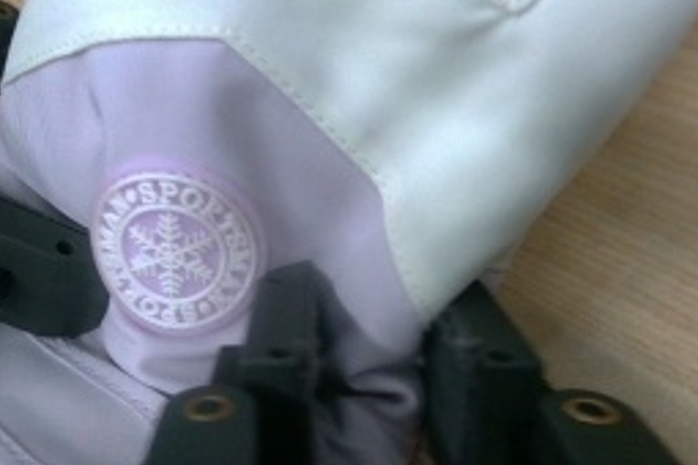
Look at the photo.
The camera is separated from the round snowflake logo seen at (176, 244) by 90 mm.
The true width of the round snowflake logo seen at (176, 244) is 25 mm.
